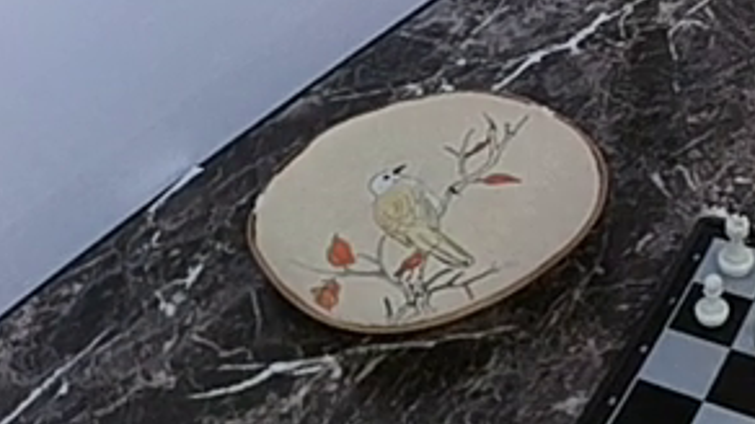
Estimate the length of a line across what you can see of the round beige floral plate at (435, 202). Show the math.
Physical span: about 19.5 cm
Edge pixels: (262, 265), (599, 153)
Apparent span = sqrt((599 - 262)^2 + (265 - 153)^2) = 355 px
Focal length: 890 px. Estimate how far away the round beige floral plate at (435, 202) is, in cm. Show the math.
Depth = focal length * physical span / apparent span = 890 * 19.5 / 355 = 48.9 cm
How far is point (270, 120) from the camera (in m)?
0.662
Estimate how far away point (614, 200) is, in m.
0.472
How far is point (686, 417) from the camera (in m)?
0.339
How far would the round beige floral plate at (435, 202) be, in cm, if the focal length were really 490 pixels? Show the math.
Depth = focal length * physical span / apparent span = 490 * 19.5 / 355 = 26.9 cm
